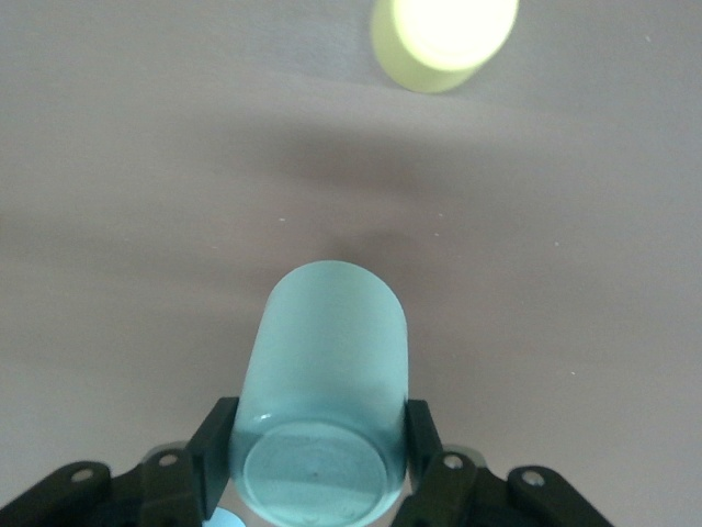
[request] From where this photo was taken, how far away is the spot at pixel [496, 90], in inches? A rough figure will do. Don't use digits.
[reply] eleven inches
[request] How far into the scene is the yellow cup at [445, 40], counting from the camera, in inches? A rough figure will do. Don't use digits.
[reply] eight inches
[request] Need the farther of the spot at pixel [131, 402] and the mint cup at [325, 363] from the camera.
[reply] the spot at pixel [131, 402]
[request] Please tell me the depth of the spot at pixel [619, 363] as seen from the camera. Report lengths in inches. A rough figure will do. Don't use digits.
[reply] fourteen inches
